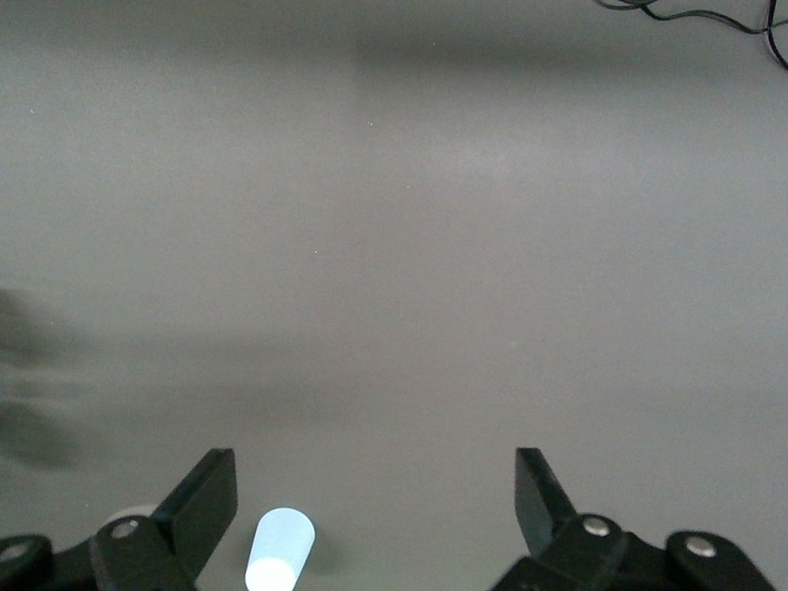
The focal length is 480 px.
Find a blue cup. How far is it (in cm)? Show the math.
Location: (281, 549)
Edge pixels: (252, 543), (306, 561)
Size in pixels = √((306 - 252)² + (561 - 543)²) = 57 px
True size ≈ 6.8 cm
Distance = focal length · true size / size in pixels = 480 · 6.8 / 57 = 57.3 cm
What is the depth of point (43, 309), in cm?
56.0
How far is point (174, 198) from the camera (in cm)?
53.8
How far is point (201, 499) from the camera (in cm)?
12.5
